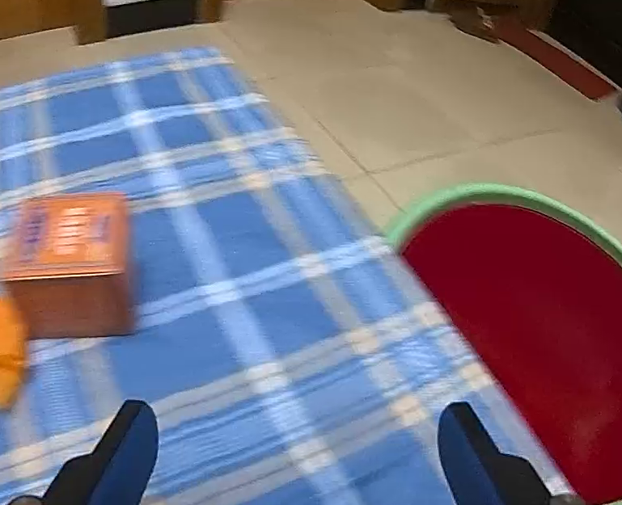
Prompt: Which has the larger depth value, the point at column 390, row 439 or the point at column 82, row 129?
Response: Measured from the camera, the farther of the point at column 390, row 439 and the point at column 82, row 129 is the point at column 82, row 129.

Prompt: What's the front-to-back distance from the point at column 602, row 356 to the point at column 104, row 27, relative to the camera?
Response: Along the optical axis, the point at column 104, row 27 is offset behind the point at column 602, row 356 by 1.1 m.

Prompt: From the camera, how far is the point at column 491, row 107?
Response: Seen from the camera, the point at column 491, row 107 lies at a depth of 1.6 m.

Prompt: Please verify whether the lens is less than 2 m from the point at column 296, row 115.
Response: yes

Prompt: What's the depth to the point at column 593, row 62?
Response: The point at column 593, row 62 is at a depth of 2.3 m.

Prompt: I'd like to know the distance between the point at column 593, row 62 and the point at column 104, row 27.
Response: distance from the point at column 593, row 62 to the point at column 104, row 27 is roughly 2.4 m

